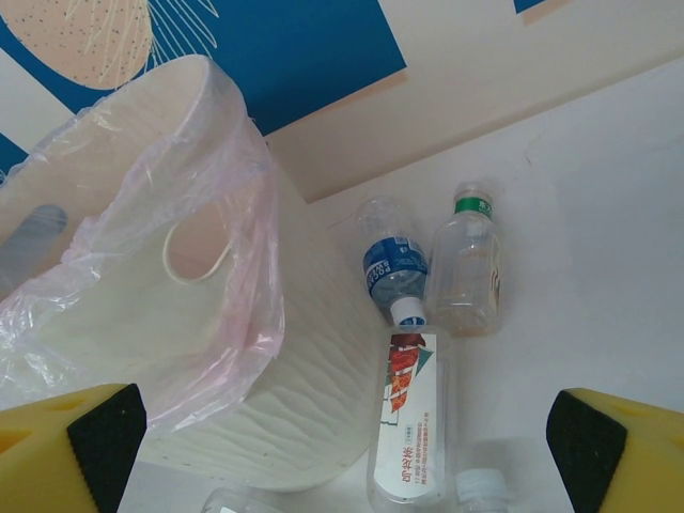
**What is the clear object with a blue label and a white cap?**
It is a plastic drink bottle.

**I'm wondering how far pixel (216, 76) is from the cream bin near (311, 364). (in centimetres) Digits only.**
19.4

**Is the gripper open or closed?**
The gripper is open.

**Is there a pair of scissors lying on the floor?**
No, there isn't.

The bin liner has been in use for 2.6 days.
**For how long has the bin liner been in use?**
The bin liner has been in use for 2.6 days.

